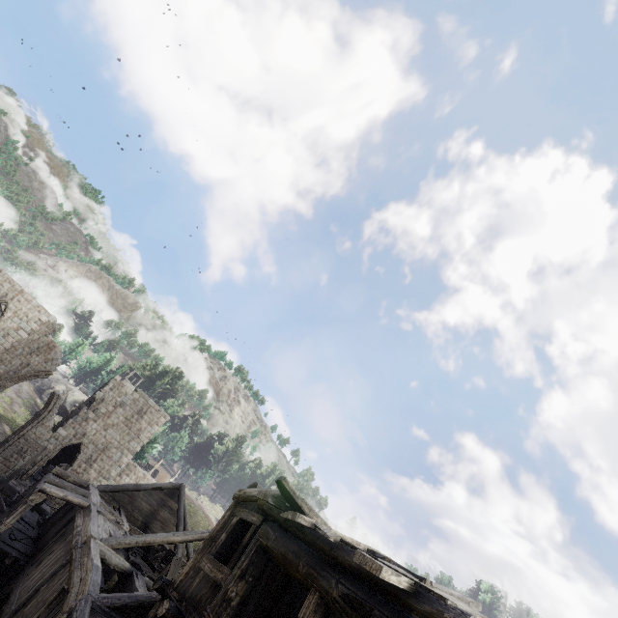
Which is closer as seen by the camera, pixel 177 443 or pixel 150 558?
pixel 150 558

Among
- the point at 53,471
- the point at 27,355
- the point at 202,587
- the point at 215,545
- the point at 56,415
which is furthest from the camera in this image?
the point at 56,415

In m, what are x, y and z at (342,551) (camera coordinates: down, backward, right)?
(4.25, -5.41, 0.58)

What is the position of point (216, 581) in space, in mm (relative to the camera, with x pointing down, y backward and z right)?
(6211, -7035, -2100)

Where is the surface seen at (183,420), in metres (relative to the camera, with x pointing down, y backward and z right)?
(26.73, -74.06, -29.97)

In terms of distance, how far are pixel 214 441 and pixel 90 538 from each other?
5761cm

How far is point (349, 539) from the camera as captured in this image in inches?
245

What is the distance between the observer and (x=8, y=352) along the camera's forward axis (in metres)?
23.9

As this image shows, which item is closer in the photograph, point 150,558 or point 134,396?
point 150,558

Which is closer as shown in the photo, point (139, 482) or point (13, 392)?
point (139, 482)

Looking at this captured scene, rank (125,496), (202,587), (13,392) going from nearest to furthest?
(202,587), (125,496), (13,392)

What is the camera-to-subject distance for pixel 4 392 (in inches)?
1619

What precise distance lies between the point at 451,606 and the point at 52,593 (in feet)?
45.1

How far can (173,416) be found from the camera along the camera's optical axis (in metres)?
75.2

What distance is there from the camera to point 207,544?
8281 mm

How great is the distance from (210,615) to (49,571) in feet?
36.8

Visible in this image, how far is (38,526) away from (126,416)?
33.0 ft

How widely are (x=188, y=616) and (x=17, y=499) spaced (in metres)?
18.8

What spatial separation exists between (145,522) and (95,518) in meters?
7.82

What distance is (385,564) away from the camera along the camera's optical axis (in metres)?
4.74

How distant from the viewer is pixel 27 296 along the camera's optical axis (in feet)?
82.2

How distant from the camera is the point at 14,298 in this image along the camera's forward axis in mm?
24516

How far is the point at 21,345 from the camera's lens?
24422 millimetres
